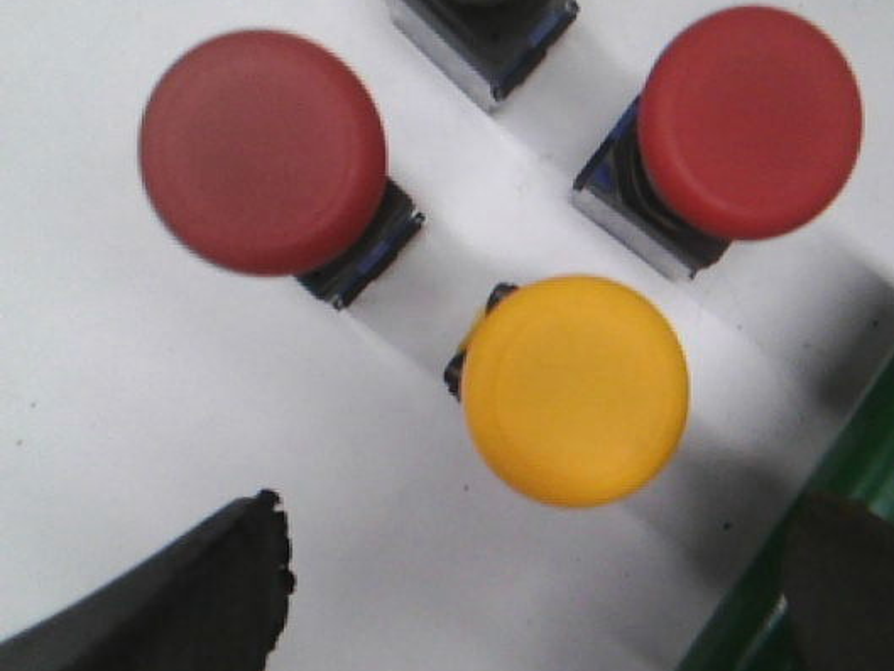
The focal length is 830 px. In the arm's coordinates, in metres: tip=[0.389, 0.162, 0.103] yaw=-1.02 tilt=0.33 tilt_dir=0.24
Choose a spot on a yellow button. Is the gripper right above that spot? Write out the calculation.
Yellow button: at (577, 391)
Going straight down, the gripper lands at: (489, 475)
Offset right in the image ≈ 0.008 m
Offset up in the image ≈ 0.028 m
Image right, in the arm's axes = (cos(yaw), sin(yaw)) = (cos(-1.02), sin(-1.02)) = (0.523, -0.852)
Image up, in the arm's axes = (-sin(yaw), cos(yaw)) = (0.852, 0.523)
Move = offset right × image right + offset up × image up = 0.008 × (0.523, -0.852) + 0.028 × (0.852, 0.523) = (0.028, 0.008) m
Goal = tip + move = (0.389, 0.162) + (0.028, 0.008) = (0.417, 0.170) m
Length of the move = √(0.028² + 0.008²) = 0.029 m
Lined up (within 0.02 m)? 0.029 ≥ 0.02, so no
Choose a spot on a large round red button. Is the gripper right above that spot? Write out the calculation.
Large round red button: at (261, 137)
Going straight down, the gripper lands at: (489, 475)
Offset right in the image ≈ -0.044 m
Offset up in the image ≈ 0.067 m
Image right, in the arm's axes = (cos(yaw), sin(yaw)) = (cos(-1.02), sin(-1.02)) = (0.523, -0.852)
Image up, in the arm's axes = (-sin(yaw), cos(yaw)) = (0.852, 0.523)
Move = offset right × image right + offset up × image up = -0.044 × (0.523, -0.852) + 0.067 × (0.852, 0.523) = (0.034, 0.073) m
Goal = tip + move = (0.389, 0.162) + (0.034, 0.073) = (0.423, 0.235) m
Length of the move = √(0.034² + 0.073²) = 0.081 m
Lined up (within 0.02 m)? 0.081 ≥ 0.02, so no
